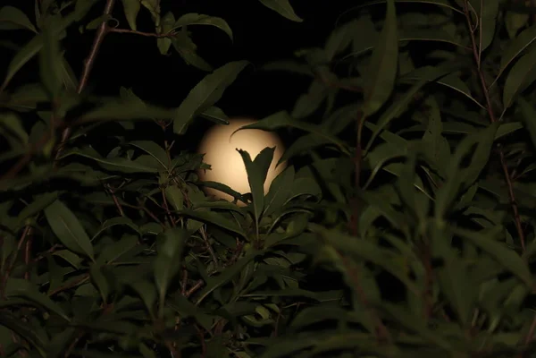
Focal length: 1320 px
Would you mind estimating how wide the narrow pointed leaf located at (205, 94) is? (in metres)
0.03
Tell me the distance between the narrow pointed leaf located at (205, 94) and the twig located at (357, 174). (in metres)
0.30
Quick question, how long is the narrow pointed leaf located at (205, 94)? (in metres)
0.12
Give me the range from the camera to the narrow pointed leaf located at (205, 94). (in metres)
1.56
Tell me the actual length of the green leaf located at (365, 253). (in metres)
0.11
